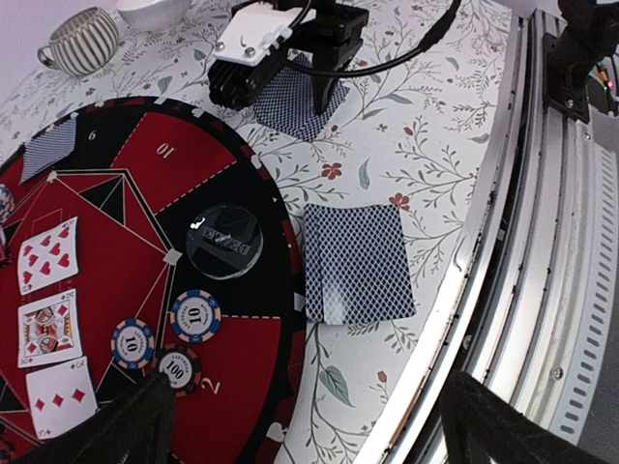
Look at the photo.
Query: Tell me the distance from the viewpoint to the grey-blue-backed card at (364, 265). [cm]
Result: ~22.6 cm
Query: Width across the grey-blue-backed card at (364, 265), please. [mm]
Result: ~59 mm
